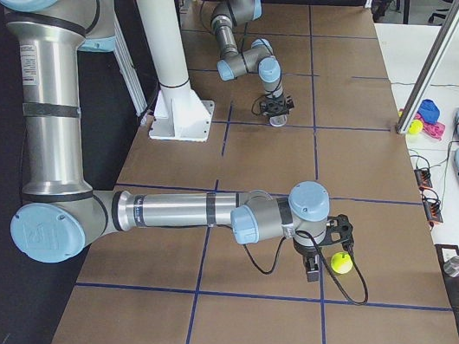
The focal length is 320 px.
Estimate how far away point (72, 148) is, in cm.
58.6
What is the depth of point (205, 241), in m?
1.124
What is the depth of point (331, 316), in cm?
97.8
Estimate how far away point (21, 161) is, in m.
0.593
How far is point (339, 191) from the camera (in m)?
1.255
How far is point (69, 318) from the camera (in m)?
0.974
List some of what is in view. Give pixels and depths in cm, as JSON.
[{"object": "silver metal cup", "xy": [454, 266], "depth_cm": 107.8}, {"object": "yellow tennis ball by post", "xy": [416, 126], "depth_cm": 154.6}, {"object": "blue cloth", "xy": [429, 111], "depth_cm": 166.1}, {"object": "aluminium frame post", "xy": [454, 18], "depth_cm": 102.9}, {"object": "orange black power strip", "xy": [432, 207], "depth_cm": 128.7}, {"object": "pink cloth", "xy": [436, 130], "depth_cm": 157.1}]
